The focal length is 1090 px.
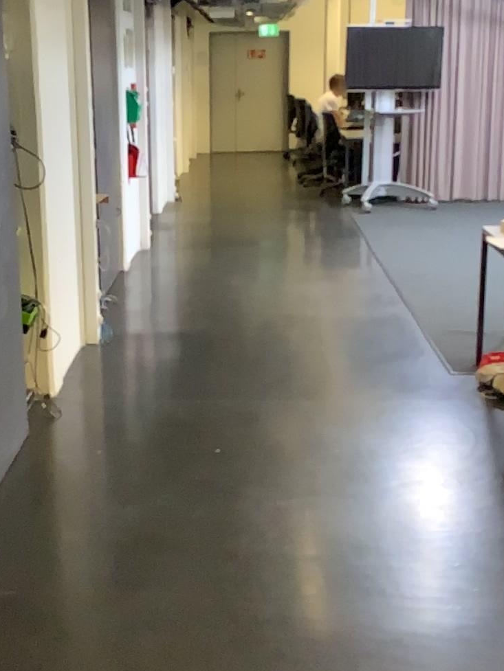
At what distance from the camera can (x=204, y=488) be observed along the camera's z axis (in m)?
4.13

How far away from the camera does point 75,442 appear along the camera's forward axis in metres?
4.60

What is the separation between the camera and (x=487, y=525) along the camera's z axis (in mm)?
3809

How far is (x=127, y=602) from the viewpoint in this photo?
10.8 ft

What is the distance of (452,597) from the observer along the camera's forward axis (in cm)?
332

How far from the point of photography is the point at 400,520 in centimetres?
385

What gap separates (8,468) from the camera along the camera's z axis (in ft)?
13.7

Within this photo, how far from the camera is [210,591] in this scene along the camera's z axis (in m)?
3.34
